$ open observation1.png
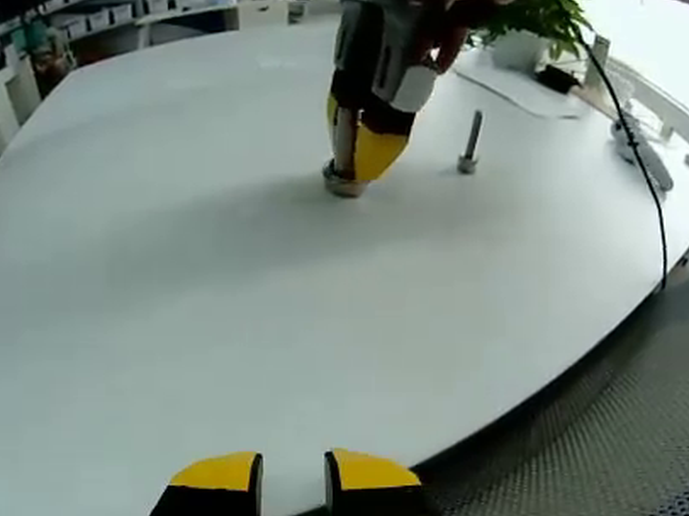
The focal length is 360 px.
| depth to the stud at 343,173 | 265 mm |
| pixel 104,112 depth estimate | 417 mm |
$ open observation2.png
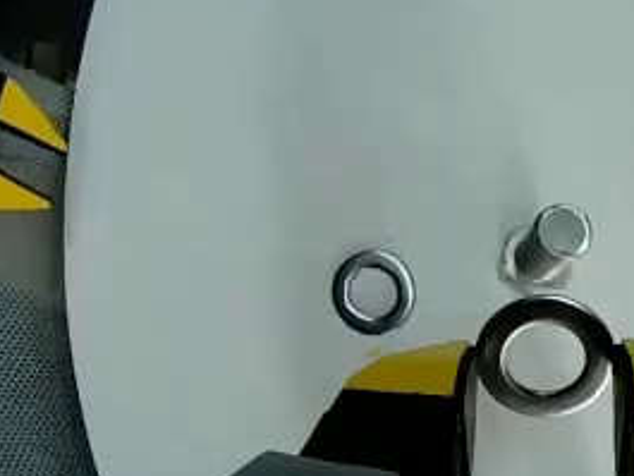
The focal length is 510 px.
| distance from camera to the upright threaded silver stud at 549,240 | 138 mm |
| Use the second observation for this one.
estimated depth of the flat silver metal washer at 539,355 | 194 mm |
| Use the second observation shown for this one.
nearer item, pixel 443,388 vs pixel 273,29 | pixel 443,388 |
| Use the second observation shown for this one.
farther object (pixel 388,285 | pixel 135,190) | pixel 135,190 |
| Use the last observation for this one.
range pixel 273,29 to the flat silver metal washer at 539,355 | 209 mm |
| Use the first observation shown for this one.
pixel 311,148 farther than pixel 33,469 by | 221 mm |
